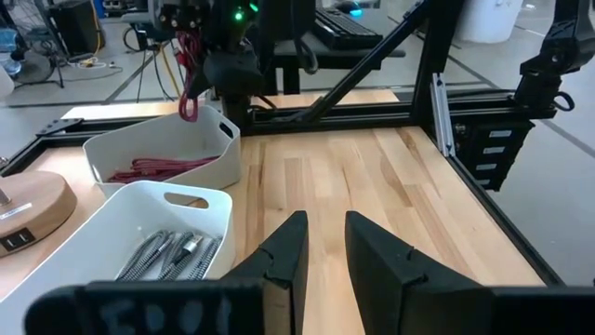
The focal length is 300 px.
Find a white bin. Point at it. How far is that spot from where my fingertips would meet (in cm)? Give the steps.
Where the fingertips would meet: at (328, 223), depth ≈ 11.0 cm
White bin: at (165, 138), depth ≈ 50.0 cm
Ahead = object depth - fingertip depth = 50.0 - 11.0 = 39.0 cm
Right of the fingertips ≈ -23.4 cm
Down from the fingertips ≈ -7.2 cm
Distance = √(ahead² + right² + down²) = √(39.0² + (-23.4)² + (-7.2)²) = 46.0 cm
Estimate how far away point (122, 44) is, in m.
3.945
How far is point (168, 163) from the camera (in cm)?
47.9
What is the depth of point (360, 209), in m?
0.420
